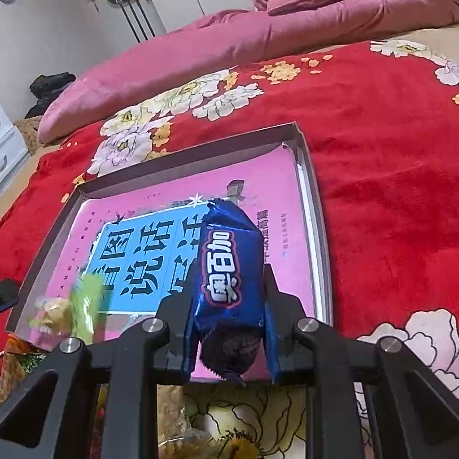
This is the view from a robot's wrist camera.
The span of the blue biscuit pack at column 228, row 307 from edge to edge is 0.023 m.
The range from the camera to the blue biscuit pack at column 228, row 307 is 0.081 m.
